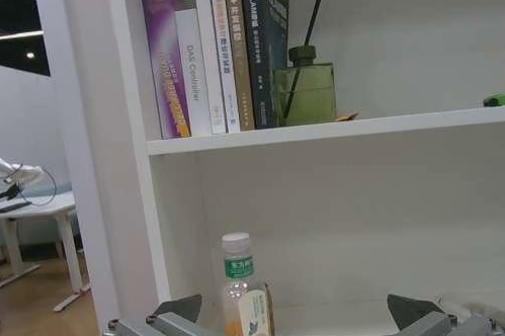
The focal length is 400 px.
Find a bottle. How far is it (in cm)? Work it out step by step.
Pixel: (245, 296)
Opposite edges: (223, 286), (264, 283)
Span in the image = sqrt((264 - 223)^2 + (286 - 283)^2) = 41 px
Actual span ≈ 5.9 cm
Depth = focal length * actual span / span in the image = 400 * 5.9 / 41 = 57.6 cm
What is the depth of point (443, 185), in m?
0.732
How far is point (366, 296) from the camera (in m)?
0.786
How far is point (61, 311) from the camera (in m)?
2.873
